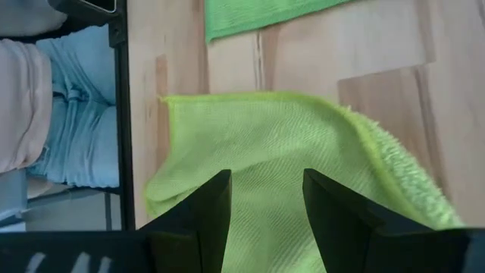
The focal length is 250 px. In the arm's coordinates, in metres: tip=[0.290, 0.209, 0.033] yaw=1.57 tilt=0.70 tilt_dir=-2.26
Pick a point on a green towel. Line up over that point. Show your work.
Green towel: at (265, 135)
Spot straight below the gripper: (299, 173)
Gap right in the picture ≈ -0.022 m
Gap up in the picture ≈ 0.022 m
Picture right, in the arm's axes = (cos(yaw), sin(yaw)) = (cos(1.57), sin(1.57)) = (0.001, 1.000)
Picture up, in the arm's axes = (-sin(yaw), cos(yaw)) = (-1.000, 0.001)
Move = gap right × picture right + gap up × picture up = -0.022 × (0.001, 1.000) + 0.022 × (-1.000, 0.001) = (-0.022, -0.022) m
New position = tip + move = (0.290, 0.209) + (-0.022, -0.022) = (0.268, 0.187) m
Length of the move = √((-0.022)² + (-0.022)²) = 0.031 m
Already lined up (within 0.02 m)? 0.031 ≥ 0.02, so no
